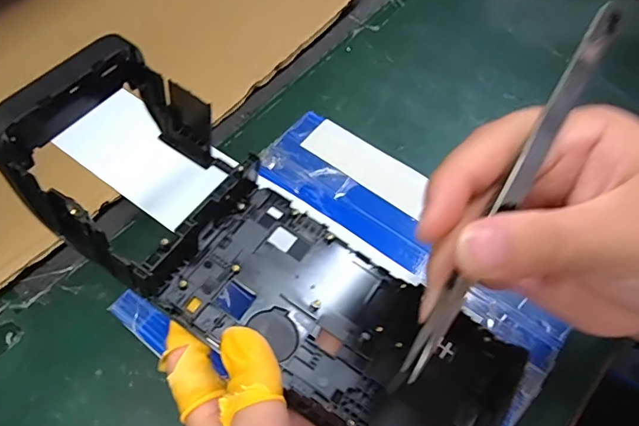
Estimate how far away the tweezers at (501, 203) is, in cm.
15.0
